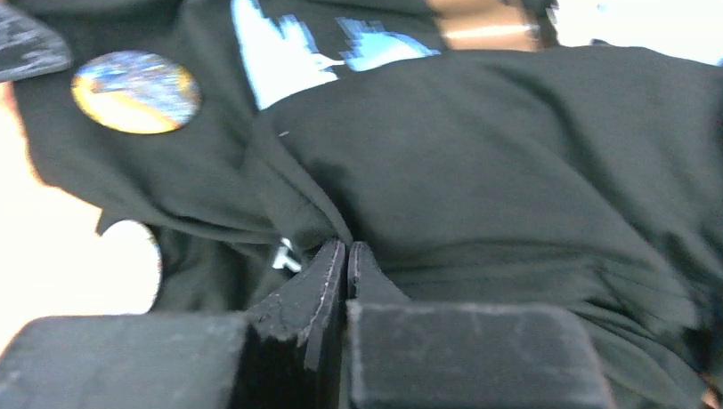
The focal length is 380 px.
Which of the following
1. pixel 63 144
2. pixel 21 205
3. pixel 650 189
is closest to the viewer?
pixel 650 189

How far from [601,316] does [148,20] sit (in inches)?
8.86

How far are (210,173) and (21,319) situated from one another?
0.120 meters

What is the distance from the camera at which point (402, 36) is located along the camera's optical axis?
0.561 feet

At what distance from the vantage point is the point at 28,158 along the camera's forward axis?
16.2cm

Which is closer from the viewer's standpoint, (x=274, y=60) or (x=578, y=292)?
(x=578, y=292)

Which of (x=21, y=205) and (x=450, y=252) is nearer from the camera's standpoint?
(x=450, y=252)

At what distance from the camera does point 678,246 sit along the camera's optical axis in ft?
0.444

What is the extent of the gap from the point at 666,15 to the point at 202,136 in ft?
0.644

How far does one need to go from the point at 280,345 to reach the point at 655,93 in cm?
15.8

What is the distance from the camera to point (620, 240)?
13.2 cm

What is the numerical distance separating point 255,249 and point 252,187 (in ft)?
0.087

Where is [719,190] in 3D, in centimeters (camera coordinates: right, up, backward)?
(12.6, 0.5, -13.2)

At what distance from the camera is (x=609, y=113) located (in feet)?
0.447

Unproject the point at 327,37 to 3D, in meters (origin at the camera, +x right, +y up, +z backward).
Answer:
(-0.015, 0.075, -0.170)

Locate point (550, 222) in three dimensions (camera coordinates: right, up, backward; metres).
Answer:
(0.067, -0.006, -0.134)

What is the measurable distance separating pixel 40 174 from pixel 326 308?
15.7 centimetres

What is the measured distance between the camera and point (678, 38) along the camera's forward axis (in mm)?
148

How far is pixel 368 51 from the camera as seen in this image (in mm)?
169

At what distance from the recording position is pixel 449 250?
13.9 centimetres

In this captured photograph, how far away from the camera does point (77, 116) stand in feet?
0.523

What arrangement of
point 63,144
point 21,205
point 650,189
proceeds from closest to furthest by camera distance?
point 650,189 → point 63,144 → point 21,205
